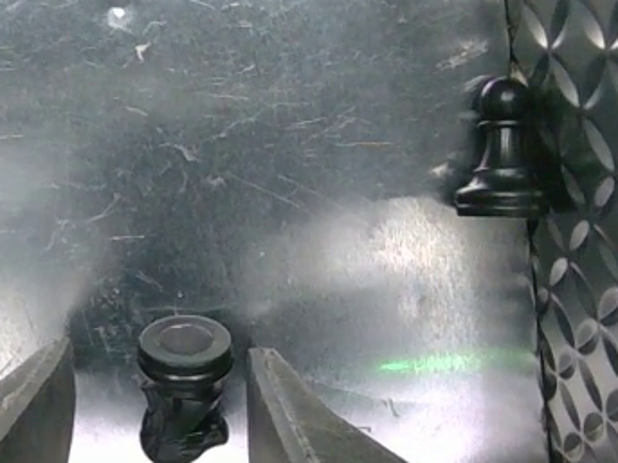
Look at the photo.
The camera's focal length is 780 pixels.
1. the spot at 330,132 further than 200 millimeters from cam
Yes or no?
No
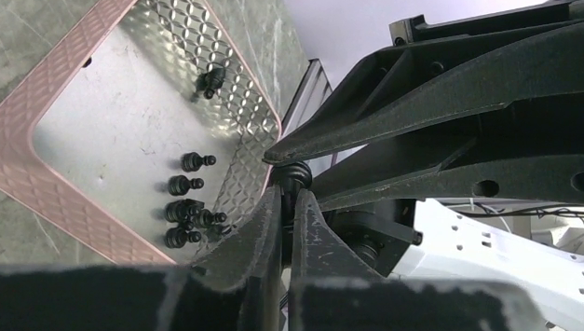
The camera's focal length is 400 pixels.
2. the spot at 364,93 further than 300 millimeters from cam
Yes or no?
No
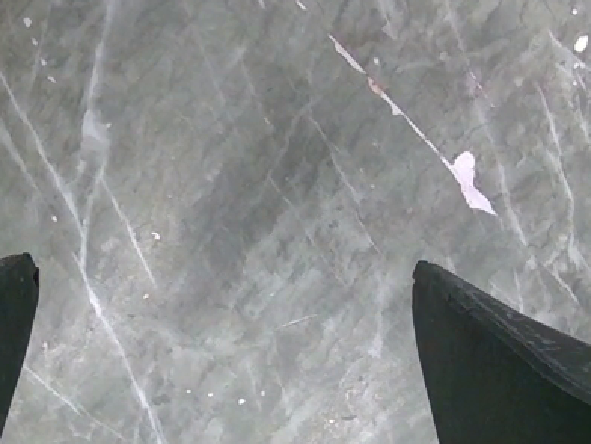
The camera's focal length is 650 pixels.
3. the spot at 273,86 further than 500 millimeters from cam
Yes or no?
No
